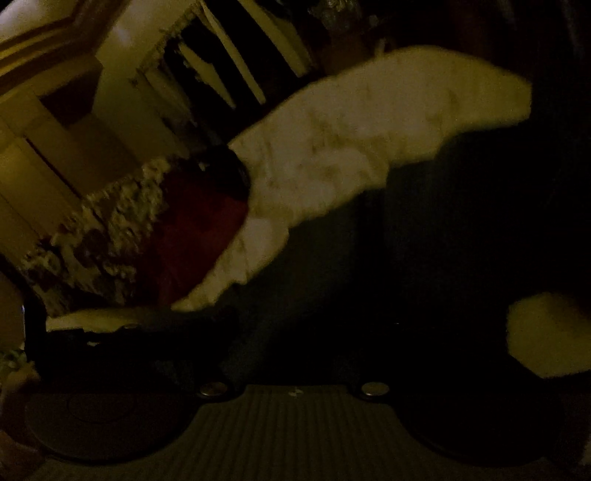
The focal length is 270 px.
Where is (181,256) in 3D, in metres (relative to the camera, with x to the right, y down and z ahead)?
(-0.262, 0.017, 0.567)

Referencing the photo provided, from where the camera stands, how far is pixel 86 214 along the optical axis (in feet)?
1.585

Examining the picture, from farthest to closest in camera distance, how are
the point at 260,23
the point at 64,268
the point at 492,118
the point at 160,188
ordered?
1. the point at 260,23
2. the point at 160,188
3. the point at 64,268
4. the point at 492,118

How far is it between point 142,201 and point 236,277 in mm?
301

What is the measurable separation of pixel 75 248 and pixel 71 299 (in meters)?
0.115

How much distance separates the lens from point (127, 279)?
1.698 feet

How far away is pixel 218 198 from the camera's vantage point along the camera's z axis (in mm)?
642

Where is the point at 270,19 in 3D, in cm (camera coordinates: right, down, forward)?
(-20.0, -154.2, 136.1)

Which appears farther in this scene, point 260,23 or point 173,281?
point 260,23

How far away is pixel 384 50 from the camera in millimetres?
1312

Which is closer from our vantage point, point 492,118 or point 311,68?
point 492,118

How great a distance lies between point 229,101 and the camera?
5.907ft

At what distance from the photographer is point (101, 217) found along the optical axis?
0.498 m

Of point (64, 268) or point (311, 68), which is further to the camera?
point (311, 68)

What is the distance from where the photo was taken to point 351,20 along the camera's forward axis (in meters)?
1.224

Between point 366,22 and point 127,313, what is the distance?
1839 mm

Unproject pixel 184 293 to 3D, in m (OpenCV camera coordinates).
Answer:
(-0.254, 0.098, 0.560)

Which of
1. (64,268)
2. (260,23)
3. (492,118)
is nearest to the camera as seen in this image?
(492,118)

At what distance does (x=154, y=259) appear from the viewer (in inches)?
22.10

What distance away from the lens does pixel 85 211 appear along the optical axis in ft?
1.598

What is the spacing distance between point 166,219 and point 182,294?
6.82 inches

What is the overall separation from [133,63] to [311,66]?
1560 mm

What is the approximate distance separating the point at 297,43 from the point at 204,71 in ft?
2.392
